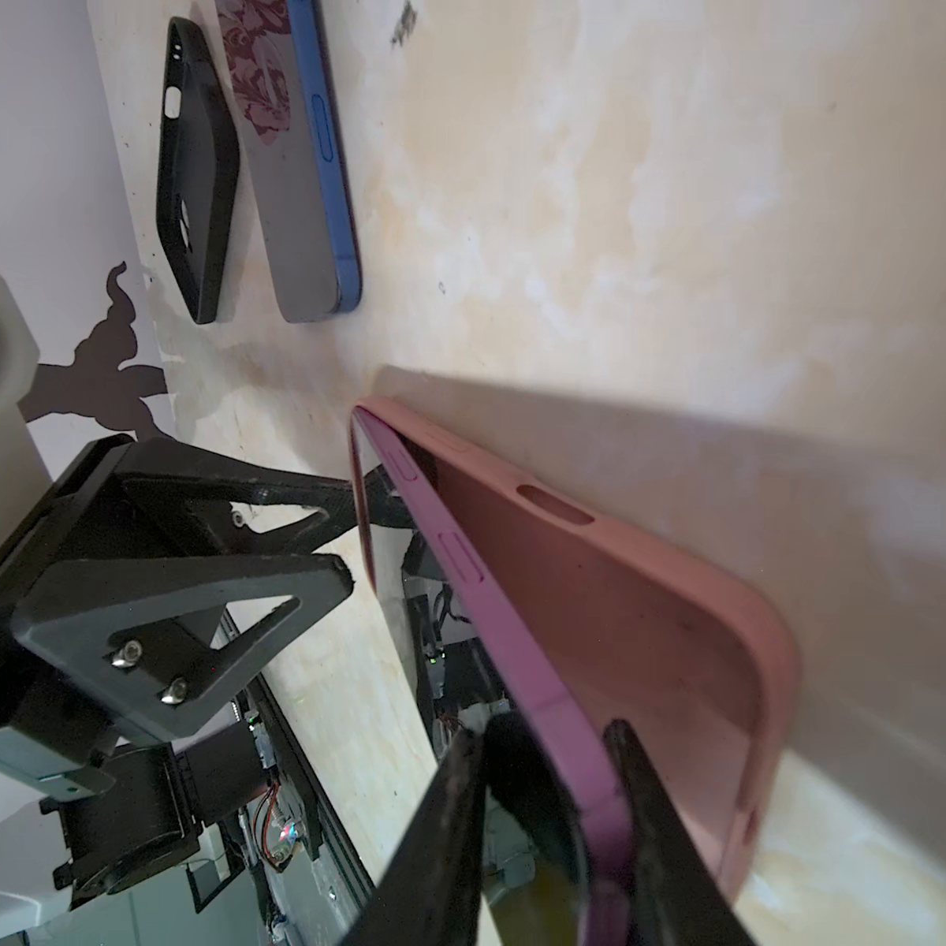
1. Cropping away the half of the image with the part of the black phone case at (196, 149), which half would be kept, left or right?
right
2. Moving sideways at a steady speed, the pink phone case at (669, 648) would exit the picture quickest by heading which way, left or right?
right
